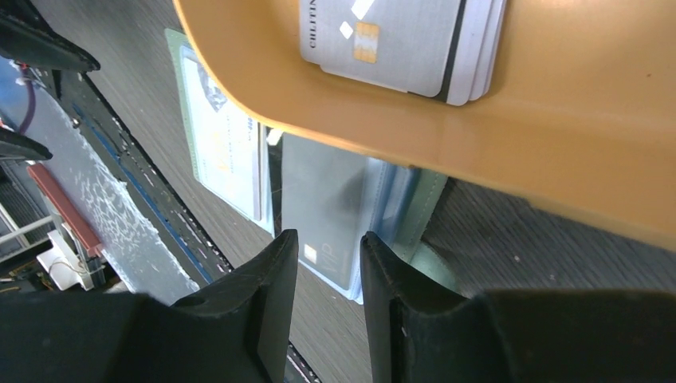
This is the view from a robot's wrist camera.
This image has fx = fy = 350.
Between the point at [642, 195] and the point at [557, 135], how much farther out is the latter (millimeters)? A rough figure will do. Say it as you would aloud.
twenty millimetres
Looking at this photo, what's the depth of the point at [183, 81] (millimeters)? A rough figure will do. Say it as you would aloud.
one hundred eighty-six millimetres
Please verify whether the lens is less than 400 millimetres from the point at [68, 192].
no
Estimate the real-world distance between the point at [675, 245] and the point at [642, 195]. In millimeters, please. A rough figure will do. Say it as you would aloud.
eleven millimetres
